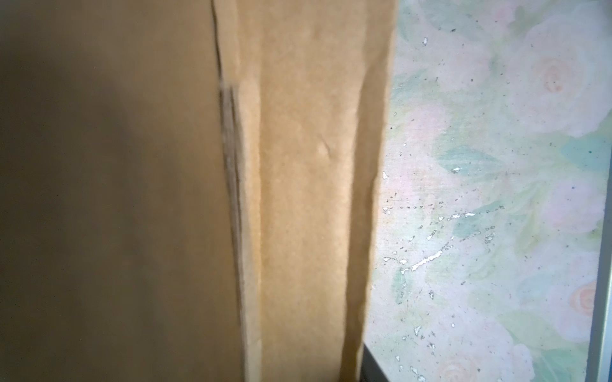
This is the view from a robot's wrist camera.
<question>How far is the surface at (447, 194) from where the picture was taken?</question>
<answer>20.1 cm or so.</answer>
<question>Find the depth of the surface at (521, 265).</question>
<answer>Somewhere near 19.9 cm.</answer>
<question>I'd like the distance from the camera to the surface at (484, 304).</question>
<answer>20.6 cm.</answer>
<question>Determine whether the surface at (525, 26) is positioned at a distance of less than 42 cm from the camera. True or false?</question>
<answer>True.</answer>
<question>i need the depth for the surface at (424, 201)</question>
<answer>The surface at (424, 201) sits about 20.4 cm away.</answer>
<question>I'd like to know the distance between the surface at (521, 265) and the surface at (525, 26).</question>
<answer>Estimated: 19.3 cm.</answer>
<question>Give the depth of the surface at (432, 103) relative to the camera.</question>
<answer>That's 19.5 cm.</answer>
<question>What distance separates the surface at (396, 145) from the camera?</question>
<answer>Roughly 20.3 cm from the viewpoint.</answer>
